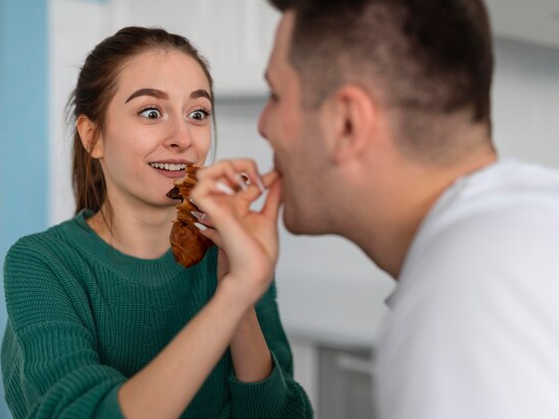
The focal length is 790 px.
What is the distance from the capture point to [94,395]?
37.2 inches

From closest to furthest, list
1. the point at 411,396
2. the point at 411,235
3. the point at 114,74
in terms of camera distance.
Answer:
the point at 411,396
the point at 411,235
the point at 114,74

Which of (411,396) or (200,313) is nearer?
(411,396)

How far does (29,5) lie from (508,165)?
183cm

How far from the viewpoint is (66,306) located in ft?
3.75

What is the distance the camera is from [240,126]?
246cm

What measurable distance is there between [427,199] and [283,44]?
0.76ft

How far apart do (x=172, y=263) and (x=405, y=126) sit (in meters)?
0.64

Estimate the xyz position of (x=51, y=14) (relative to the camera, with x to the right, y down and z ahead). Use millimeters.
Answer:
(-667, -571, 2321)

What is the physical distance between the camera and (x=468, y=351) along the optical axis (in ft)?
2.06

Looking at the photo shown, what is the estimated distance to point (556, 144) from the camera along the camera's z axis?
2054 mm

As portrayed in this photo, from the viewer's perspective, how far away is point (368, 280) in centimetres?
222

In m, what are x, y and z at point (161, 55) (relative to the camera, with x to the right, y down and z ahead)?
(-0.19, -0.25, 1.29)

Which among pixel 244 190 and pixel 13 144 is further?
pixel 13 144

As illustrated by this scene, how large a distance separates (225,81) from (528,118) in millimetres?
868

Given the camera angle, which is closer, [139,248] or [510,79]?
[139,248]

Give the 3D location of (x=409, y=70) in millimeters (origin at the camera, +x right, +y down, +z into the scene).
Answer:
(131, -140, 793)

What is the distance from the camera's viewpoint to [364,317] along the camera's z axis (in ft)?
7.11

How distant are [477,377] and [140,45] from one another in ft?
2.88

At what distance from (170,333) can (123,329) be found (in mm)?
97

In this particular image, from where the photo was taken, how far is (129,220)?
1323 millimetres

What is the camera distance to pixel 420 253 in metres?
0.73

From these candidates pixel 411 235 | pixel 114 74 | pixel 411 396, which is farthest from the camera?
pixel 114 74
